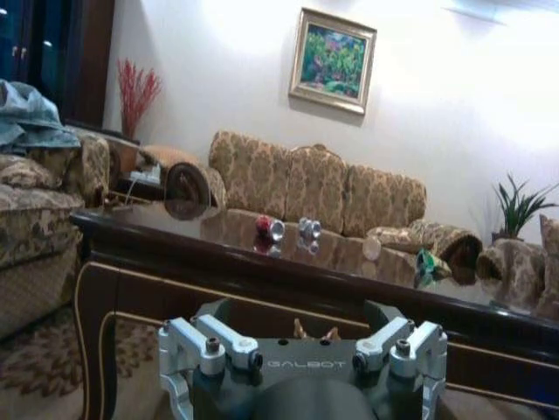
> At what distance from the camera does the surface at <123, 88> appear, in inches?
It's roughly 102.7 inches from the lens.
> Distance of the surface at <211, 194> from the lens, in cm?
I'd estimate 200.8 centimeters.
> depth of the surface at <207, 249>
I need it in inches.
29.7 inches or so.
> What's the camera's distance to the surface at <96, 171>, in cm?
About 142.7 centimeters.
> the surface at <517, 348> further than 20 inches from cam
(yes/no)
yes
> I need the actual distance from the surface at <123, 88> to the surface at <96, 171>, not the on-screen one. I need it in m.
I'd say 1.469 meters.
